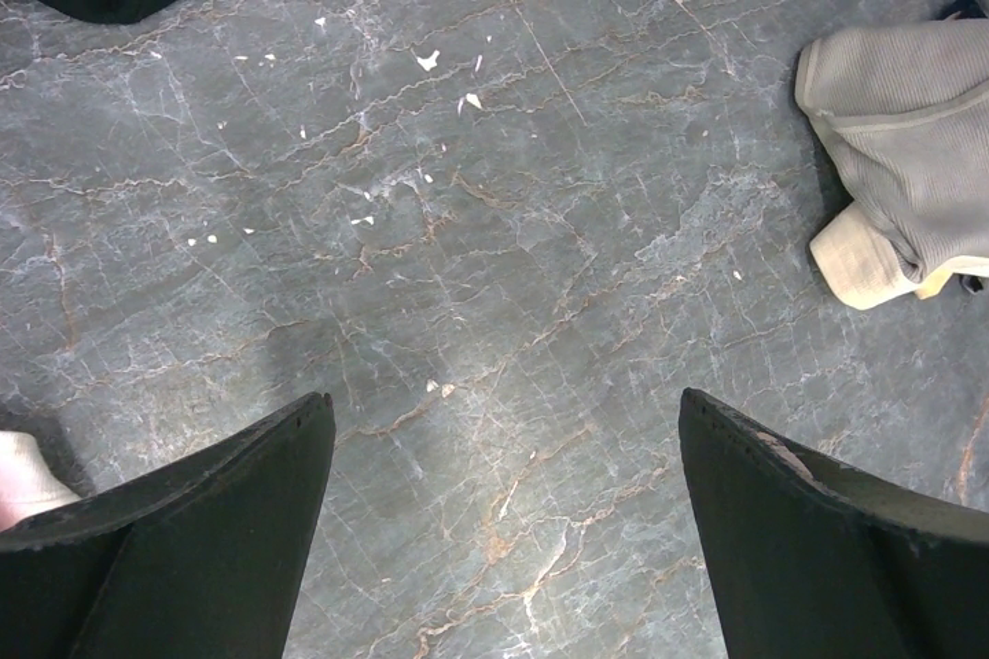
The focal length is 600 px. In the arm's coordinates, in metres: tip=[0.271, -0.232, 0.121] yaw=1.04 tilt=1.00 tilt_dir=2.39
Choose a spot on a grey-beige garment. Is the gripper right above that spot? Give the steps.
Grey-beige garment: pixel (941, 102)
Going straight down, the gripper lands at: (424, 395)
Gap right in the image ≈ 0.254 m
Gap up in the image ≈ 0.146 m
Image right, in the arm's axes = (cos(yaw), sin(yaw)) = (cos(1.04), sin(1.04)) = (0.506, 0.862)
Image up, in the arm's axes = (-sin(yaw), cos(yaw)) = (-0.862, 0.506)
Move = gap right × image right + gap up × image up = 0.254 × (0.506, 0.862) + 0.146 × (-0.862, 0.506) = (0.003, 0.293) m
Goal = tip + move = (0.271, -0.232) + (0.003, 0.293) = (0.274, 0.061) m
Length of the move = √(0.003² + 0.293²) = 0.293 m
Lined up (within 0.02 m)? 0.293 ≥ 0.02, so no
